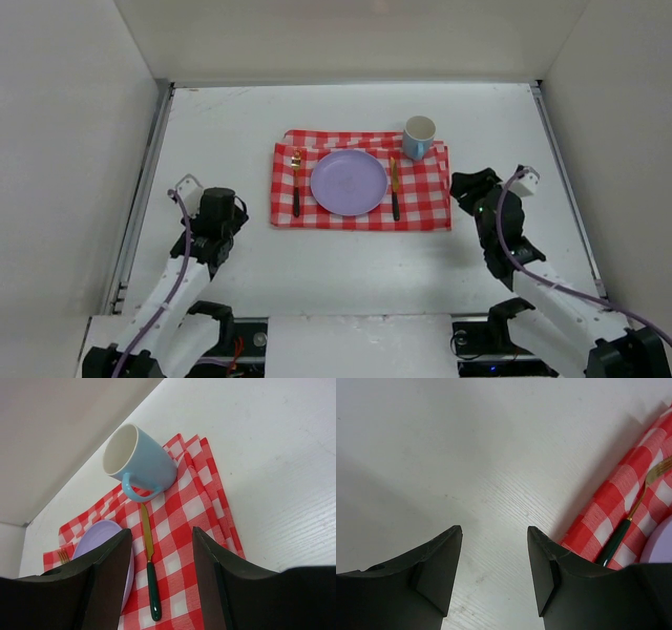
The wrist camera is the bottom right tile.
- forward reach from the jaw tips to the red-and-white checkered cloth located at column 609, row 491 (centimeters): 7.4
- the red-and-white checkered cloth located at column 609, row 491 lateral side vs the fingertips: right
